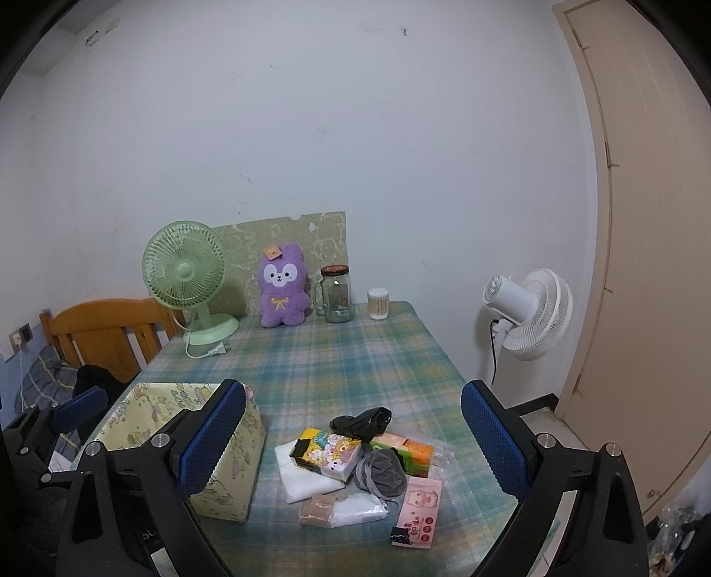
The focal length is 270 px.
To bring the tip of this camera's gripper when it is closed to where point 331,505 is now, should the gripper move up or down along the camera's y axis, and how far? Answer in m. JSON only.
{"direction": "down", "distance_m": 0.177}

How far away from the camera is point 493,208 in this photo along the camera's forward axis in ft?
2.51

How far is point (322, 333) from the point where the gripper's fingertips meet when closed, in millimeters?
545

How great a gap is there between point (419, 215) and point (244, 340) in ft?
1.96

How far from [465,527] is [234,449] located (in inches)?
10.26

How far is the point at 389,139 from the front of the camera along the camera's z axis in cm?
66.8

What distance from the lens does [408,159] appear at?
69.4 centimetres

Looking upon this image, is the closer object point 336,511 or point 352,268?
point 336,511

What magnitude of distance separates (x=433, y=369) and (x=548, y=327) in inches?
15.02

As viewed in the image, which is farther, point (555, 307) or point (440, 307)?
point (440, 307)

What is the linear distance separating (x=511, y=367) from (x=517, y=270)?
426 mm

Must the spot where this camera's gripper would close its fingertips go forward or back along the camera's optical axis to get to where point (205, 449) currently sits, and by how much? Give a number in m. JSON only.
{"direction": "back", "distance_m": 0.060}

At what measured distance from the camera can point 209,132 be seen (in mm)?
599

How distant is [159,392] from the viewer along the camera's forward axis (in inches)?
12.36

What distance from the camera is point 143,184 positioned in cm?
61.6

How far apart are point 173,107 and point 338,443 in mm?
975

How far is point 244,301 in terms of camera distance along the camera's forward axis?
0.79 m

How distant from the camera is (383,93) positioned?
0.61m

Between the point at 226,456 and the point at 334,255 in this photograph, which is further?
the point at 334,255

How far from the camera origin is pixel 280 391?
0.46 meters

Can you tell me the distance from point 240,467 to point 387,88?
0.92 metres

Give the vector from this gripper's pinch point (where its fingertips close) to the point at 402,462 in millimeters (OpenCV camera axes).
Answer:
(54, 141, 141)

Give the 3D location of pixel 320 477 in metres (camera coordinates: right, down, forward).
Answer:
(-0.038, 0.196, 0.268)

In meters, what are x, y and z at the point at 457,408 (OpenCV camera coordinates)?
(0.162, 0.159, 0.383)

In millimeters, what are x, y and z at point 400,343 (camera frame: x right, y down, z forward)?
(103, 83, 594)

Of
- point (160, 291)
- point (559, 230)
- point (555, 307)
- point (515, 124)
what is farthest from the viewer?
point (559, 230)

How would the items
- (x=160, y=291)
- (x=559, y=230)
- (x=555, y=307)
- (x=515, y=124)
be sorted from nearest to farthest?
1. (x=160, y=291)
2. (x=555, y=307)
3. (x=515, y=124)
4. (x=559, y=230)
